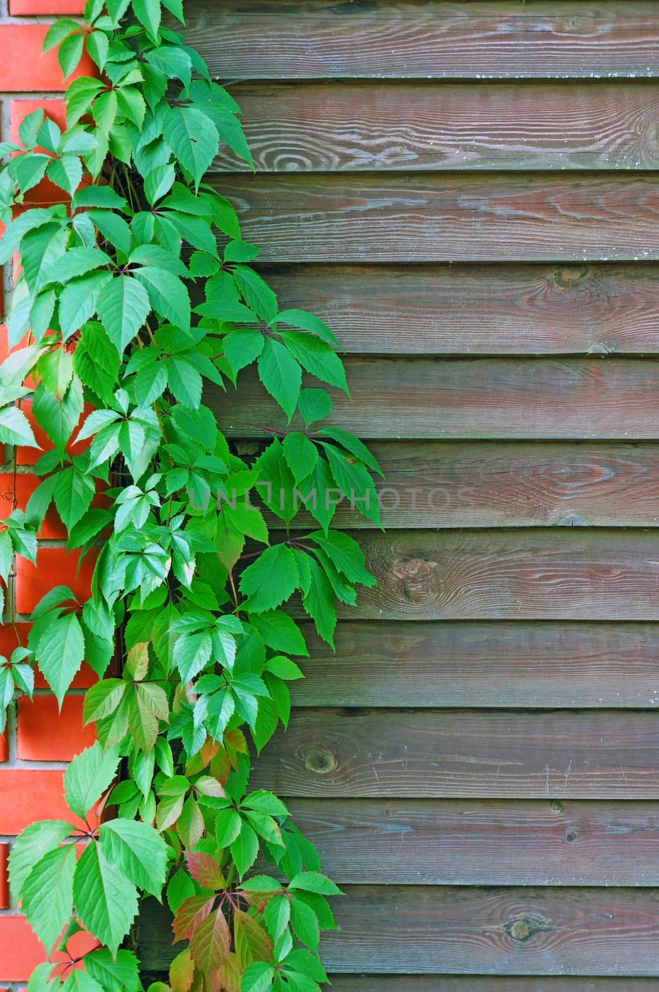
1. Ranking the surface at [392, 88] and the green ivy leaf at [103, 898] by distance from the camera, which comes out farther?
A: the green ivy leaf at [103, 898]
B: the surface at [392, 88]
B
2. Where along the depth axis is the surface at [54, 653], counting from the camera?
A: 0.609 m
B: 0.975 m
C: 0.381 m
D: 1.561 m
B
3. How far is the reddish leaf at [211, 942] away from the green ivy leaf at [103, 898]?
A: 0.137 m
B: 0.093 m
A
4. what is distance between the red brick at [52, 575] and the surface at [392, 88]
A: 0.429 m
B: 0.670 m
B
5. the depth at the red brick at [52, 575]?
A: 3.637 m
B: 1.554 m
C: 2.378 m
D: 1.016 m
D
